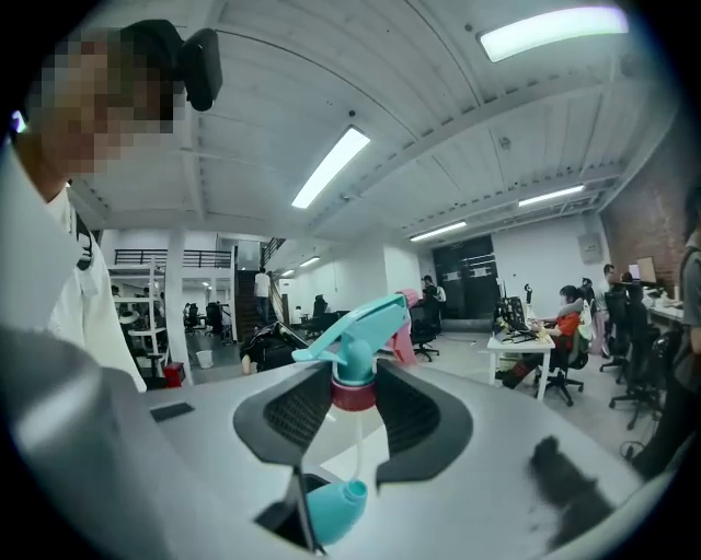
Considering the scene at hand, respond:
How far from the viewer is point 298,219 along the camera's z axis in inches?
120.02

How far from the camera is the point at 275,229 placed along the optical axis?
3.08 m

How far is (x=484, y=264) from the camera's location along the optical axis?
388.8 centimetres

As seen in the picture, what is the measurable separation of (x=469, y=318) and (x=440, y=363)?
2.47 m

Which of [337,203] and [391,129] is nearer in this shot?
[391,129]

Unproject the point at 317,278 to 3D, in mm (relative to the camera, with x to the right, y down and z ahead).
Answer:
(-1224, -51, 5265)

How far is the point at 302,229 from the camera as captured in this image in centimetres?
338.4

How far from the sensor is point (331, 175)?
4.733 feet

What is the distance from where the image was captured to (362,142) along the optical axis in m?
1.09

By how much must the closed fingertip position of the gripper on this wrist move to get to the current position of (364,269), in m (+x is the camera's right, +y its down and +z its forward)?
(0.226, -0.300, 3.821)

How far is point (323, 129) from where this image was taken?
4.137 feet

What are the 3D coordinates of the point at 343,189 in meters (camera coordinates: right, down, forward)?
(-0.174, -1.350, 2.292)

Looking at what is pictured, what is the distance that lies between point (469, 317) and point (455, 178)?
3.82m

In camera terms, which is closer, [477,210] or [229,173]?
[229,173]

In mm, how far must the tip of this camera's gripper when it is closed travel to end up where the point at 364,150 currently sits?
2111

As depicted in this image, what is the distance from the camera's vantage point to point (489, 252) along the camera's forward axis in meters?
3.79

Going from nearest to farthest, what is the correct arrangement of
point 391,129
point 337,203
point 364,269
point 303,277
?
point 391,129 → point 337,203 → point 364,269 → point 303,277

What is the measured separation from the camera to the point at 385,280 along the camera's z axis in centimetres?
349.5

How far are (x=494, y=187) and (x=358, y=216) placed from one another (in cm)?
256.2

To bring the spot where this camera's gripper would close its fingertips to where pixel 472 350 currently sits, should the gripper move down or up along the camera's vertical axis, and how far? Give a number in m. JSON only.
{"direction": "down", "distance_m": 1.361}

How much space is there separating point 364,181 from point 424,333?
295.6 cm

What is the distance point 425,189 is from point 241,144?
2581mm

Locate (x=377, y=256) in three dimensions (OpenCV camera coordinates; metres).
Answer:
(0.497, -0.525, 3.650)

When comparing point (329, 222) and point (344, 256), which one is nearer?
point (329, 222)

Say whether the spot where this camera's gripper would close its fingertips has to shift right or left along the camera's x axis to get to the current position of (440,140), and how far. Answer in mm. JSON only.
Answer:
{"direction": "right", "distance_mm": 858}

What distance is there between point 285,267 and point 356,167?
3998 millimetres

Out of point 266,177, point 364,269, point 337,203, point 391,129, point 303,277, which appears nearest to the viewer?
point 391,129
